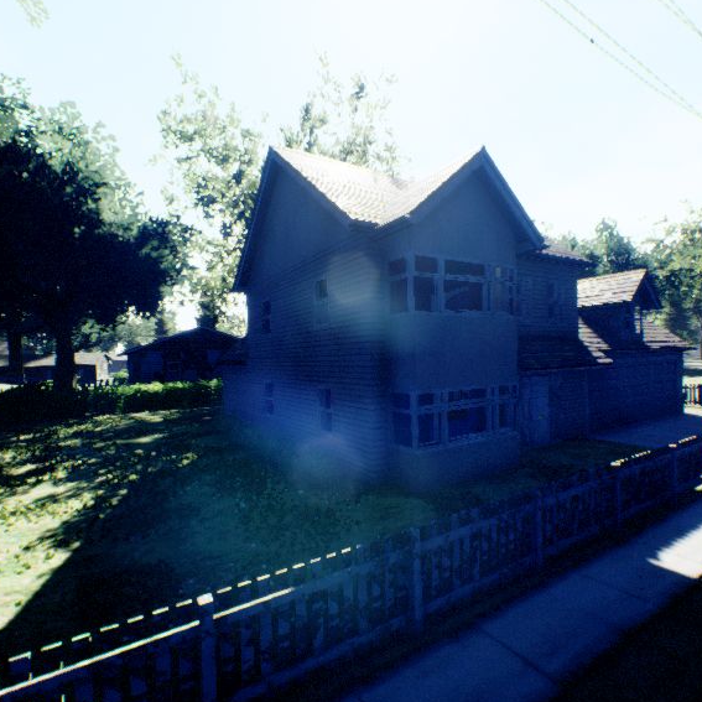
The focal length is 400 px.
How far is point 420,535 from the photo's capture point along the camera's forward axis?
500 cm

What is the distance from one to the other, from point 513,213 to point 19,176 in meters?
35.9

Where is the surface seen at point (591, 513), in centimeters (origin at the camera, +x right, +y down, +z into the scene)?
(431, 292, 718)

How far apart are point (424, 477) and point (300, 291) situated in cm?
768

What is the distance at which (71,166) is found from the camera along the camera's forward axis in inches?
1266

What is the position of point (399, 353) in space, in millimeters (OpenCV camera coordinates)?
(1255, 67, 10438)

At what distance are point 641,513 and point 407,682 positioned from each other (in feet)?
22.4

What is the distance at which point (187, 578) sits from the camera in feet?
20.3

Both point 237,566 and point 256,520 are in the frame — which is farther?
point 256,520

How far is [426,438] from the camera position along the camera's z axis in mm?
10655

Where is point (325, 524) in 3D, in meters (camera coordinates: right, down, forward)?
(-0.55, 3.62, 8.17)

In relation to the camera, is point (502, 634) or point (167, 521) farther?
point (167, 521)

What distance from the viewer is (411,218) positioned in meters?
9.14

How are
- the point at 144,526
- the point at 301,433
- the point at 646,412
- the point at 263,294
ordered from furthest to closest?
the point at 646,412
the point at 263,294
the point at 301,433
the point at 144,526

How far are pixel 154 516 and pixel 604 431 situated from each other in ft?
56.2

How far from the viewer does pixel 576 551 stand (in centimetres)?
676

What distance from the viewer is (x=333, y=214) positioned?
11.1 metres

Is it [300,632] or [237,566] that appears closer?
[300,632]

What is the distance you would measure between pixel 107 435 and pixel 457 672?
19.9 meters

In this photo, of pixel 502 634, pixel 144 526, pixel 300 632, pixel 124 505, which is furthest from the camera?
pixel 124 505

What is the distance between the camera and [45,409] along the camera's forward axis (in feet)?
85.4

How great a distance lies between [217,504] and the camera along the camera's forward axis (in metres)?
9.43

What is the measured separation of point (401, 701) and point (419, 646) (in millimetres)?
770
